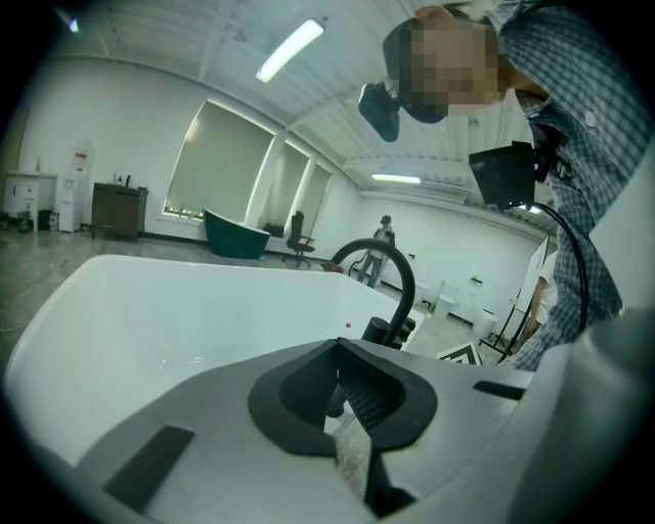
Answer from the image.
I need the actual distance from point x=315, y=243 to point x=228, y=168, not the on-screen one. Report lengths in centimeters. Format: JSON
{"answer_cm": 305}
Which is closer: point x=272, y=181, point x=228, y=168? Format: JSON
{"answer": "point x=228, y=168"}
Judge whether point x=225, y=159 lies more than 400 centimeters away from the camera. Format: JSON
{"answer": false}
Depth-wise, which is further back, point x=315, y=243 or point x=190, y=232? Format: JSON
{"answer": "point x=315, y=243"}
What depth does the camera see point x=426, y=295 at, in centimeters? Format: JSON
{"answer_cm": 399}
